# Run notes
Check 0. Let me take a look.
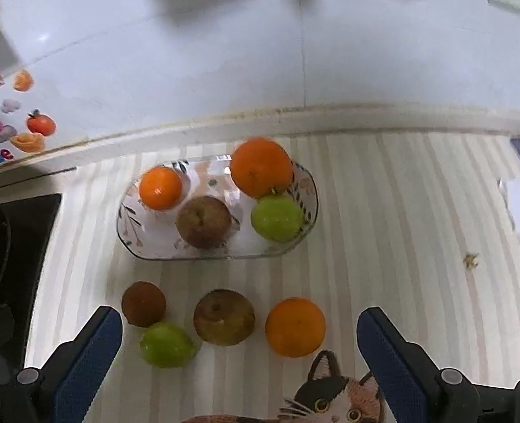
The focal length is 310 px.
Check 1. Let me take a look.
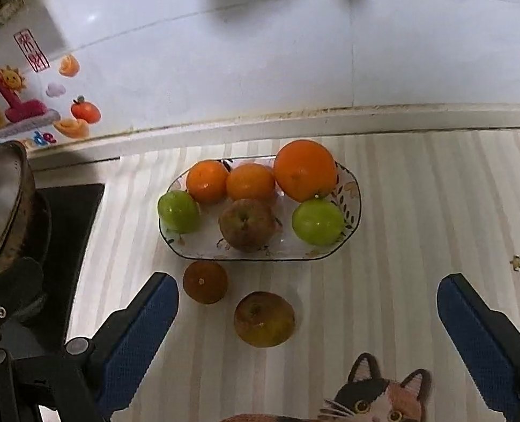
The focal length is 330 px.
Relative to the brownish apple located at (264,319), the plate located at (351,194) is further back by 9cm.
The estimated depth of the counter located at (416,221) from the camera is 40cm.
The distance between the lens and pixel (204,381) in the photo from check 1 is 36cm.
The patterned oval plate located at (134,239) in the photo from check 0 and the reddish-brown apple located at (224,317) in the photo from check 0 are 18cm apart.
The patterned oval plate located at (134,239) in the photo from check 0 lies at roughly 41cm from the camera.
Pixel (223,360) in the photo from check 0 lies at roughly 34cm from the camera.
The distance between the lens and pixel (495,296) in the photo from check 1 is 33cm.
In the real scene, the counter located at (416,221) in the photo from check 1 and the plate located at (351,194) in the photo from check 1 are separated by 9cm, point to point.
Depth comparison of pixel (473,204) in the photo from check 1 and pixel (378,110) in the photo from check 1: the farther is pixel (378,110) in the photo from check 1.
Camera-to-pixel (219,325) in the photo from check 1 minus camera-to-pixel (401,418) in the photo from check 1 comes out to 11cm.
